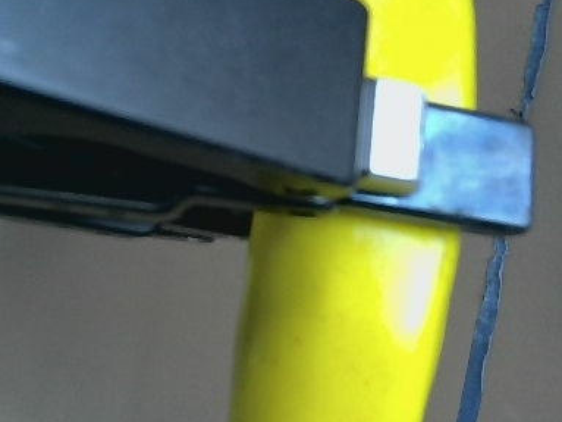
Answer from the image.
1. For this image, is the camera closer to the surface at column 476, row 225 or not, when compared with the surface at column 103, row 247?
Yes.
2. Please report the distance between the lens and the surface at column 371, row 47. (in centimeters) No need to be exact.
11
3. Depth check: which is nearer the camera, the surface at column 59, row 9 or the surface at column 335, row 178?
surface at column 59, row 9
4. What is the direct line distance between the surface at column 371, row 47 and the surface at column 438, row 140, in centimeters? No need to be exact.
2
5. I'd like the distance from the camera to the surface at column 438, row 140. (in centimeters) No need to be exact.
11
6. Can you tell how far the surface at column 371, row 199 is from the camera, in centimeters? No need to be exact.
11
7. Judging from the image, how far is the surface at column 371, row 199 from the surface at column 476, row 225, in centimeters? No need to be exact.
2
